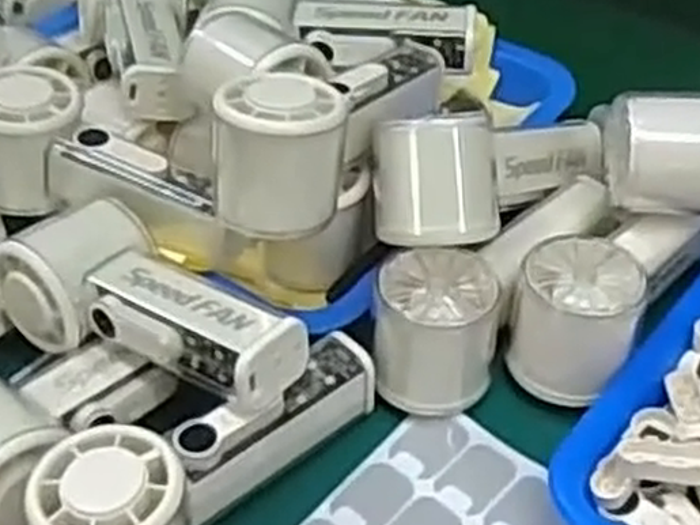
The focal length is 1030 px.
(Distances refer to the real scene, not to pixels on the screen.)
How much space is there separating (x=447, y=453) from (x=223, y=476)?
0.099 metres

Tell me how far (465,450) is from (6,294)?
8.79 inches

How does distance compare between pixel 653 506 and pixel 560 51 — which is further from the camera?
pixel 560 51

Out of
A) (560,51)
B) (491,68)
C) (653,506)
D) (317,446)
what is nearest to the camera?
(653,506)

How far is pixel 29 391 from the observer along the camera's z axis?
0.452 metres

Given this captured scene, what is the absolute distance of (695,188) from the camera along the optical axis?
0.466 metres

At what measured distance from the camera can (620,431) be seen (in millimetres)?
440

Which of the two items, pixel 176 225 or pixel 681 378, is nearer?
pixel 681 378

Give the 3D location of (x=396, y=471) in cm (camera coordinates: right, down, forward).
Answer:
(2.0, 9.1, 45.4)

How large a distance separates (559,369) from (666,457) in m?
0.066

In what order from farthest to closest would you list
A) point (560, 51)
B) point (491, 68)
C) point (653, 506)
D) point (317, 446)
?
point (560, 51)
point (491, 68)
point (317, 446)
point (653, 506)

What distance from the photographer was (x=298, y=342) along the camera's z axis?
0.432 metres

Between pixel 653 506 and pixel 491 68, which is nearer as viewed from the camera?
pixel 653 506

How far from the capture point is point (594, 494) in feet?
1.383

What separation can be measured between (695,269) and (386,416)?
0.548 feet

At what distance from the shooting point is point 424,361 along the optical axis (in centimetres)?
46.2

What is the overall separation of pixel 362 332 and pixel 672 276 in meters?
0.153

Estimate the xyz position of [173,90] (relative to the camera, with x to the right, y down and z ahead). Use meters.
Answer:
(-0.091, -0.088, 0.530)

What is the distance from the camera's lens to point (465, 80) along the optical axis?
0.580 meters

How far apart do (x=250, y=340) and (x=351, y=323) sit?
6.4 centimetres

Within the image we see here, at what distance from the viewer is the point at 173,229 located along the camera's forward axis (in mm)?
503

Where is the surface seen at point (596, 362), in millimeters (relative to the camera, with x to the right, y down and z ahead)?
(109, 44, 457)

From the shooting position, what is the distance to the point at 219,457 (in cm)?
41.9
